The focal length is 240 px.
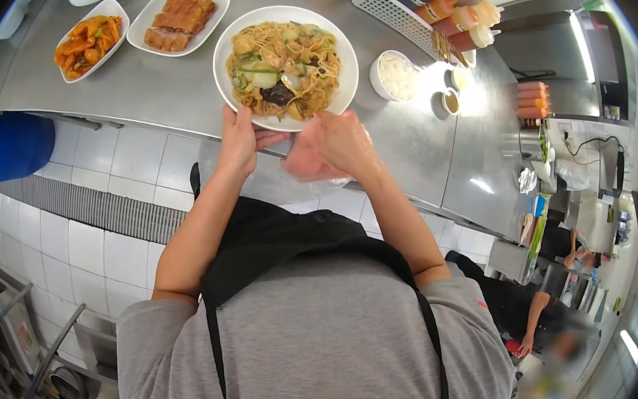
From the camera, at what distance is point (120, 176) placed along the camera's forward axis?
0.910 m

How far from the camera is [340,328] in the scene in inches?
6.92

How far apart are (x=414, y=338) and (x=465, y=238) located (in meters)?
2.358

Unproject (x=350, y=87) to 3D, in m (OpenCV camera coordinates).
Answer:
(0.053, -0.187, 0.365)

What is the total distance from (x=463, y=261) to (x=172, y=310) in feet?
7.167

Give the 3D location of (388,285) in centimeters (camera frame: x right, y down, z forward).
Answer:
(7.0, 8.4, 22.0)

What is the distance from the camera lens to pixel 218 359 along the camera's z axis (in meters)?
0.129

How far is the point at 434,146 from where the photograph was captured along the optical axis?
518 mm

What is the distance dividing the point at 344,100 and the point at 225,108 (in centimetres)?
18.5

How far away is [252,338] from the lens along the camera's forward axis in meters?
0.151

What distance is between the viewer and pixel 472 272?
170.2 centimetres

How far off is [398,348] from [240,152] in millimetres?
273

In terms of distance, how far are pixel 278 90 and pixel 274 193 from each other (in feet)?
1.750

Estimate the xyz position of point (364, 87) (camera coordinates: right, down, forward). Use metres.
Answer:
(0.094, -0.231, 0.443)

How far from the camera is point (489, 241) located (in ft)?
7.258

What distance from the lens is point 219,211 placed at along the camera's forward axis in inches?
11.29

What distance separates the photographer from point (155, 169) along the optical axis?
0.976 metres
